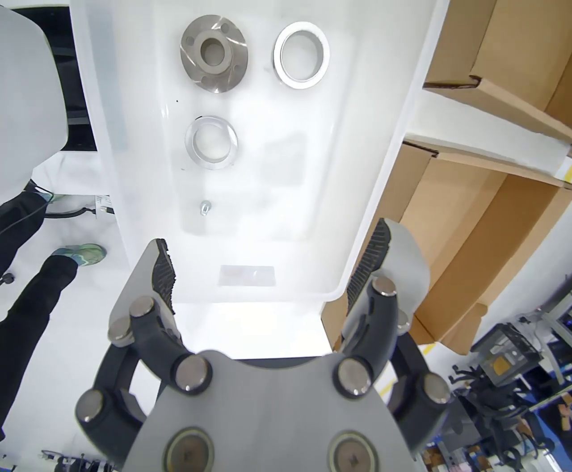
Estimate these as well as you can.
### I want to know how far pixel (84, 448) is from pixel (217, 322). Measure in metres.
4.23 m

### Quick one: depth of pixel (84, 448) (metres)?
2.55 m

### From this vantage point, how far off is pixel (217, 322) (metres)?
0.38 m

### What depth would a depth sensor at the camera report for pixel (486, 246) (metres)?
0.30 m

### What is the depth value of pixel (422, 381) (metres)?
0.06 m

